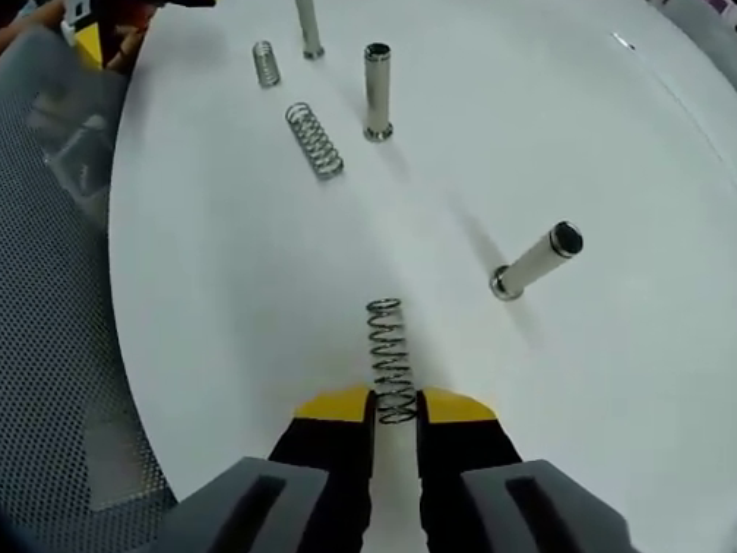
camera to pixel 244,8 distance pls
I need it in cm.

23.6 centimeters.

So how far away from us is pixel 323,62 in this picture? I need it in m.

0.186 meters.

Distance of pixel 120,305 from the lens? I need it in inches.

5.7 inches.

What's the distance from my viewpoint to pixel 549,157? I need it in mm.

153 millimeters.

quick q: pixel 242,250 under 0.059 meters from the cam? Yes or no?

No.

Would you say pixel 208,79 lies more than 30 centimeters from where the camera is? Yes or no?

No.

